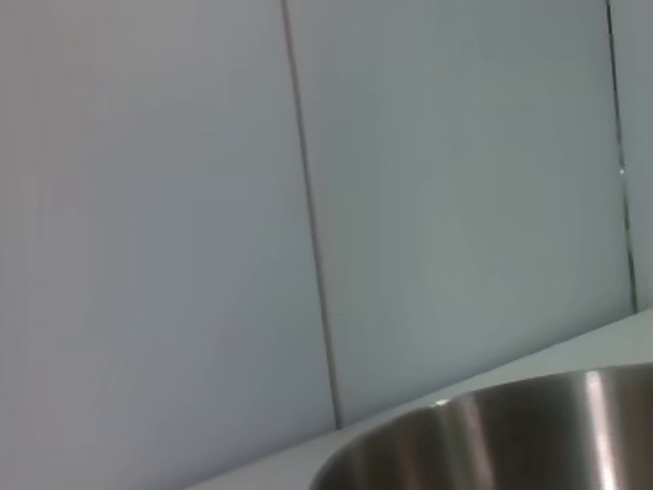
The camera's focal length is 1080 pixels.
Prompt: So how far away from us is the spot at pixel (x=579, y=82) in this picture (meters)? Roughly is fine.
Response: It's 0.90 meters away.

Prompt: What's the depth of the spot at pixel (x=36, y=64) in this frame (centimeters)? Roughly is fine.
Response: 59 centimeters.

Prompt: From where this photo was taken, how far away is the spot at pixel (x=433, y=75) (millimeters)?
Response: That's 785 millimeters.

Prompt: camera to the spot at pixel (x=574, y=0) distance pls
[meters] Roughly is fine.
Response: About 0.90 meters.

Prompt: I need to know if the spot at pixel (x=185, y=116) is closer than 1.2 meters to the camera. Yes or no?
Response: Yes.

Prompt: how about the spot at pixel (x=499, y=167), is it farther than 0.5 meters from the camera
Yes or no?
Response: Yes.

